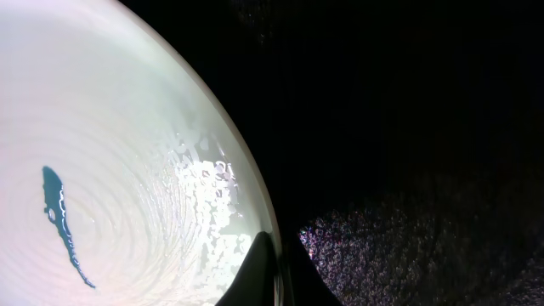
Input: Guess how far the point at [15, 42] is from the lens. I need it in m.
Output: 0.094 meters.
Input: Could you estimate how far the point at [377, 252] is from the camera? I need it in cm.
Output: 10.7 centimeters.
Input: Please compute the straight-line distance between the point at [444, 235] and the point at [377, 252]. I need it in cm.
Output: 2.5 centimeters.
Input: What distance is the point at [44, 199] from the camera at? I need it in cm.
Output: 11.4 centimeters.
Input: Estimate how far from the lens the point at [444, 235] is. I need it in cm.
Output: 10.1 centimeters.
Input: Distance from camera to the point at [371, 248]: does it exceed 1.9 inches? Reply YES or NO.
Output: YES.
